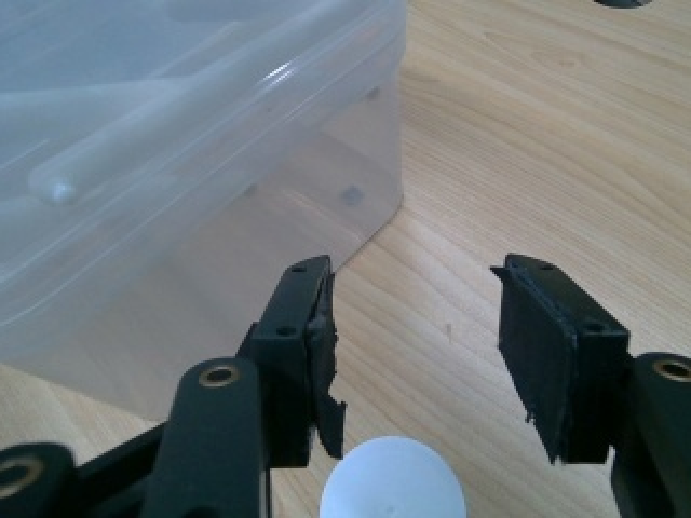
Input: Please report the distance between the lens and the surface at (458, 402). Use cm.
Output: ~19.0cm
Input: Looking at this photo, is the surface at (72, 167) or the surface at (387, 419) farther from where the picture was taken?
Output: the surface at (387, 419)
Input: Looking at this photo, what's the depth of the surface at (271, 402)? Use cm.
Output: ~7.5cm
